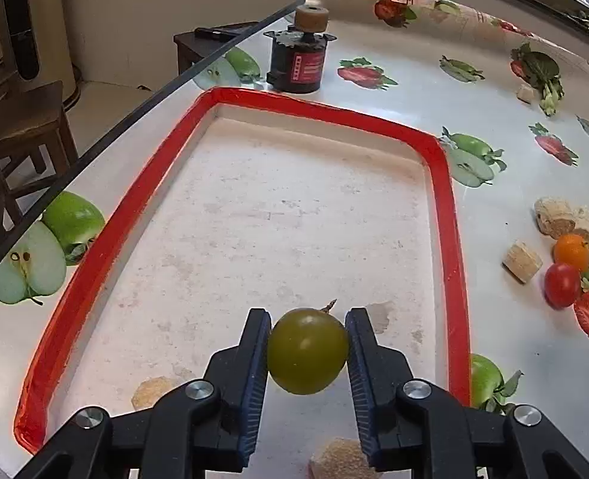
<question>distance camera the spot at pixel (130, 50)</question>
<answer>Looks like 157.1 cm.</answer>
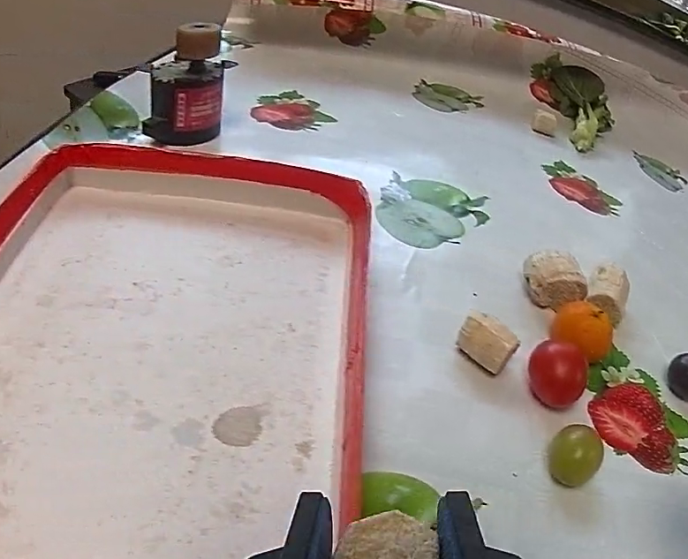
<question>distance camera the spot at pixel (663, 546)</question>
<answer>Looks like 19.8 cm.</answer>
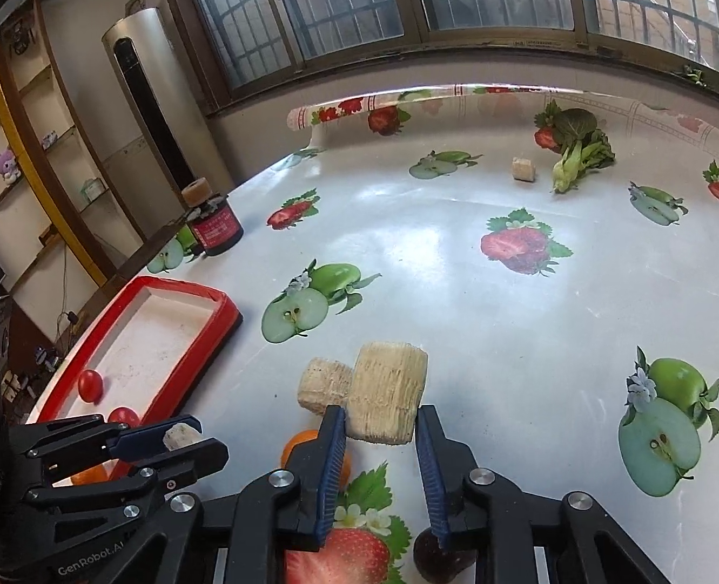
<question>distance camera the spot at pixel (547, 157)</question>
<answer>Looks like 34.7 cm.</answer>
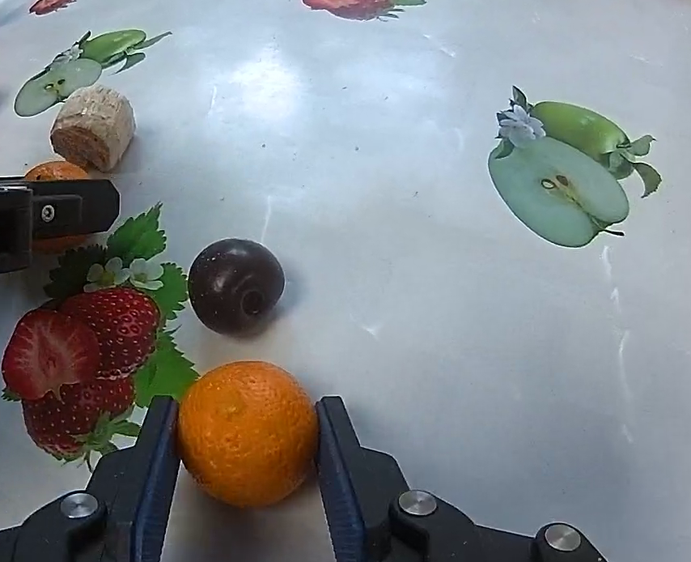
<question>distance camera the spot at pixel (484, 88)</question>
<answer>Looks like 21.4 cm.</answer>
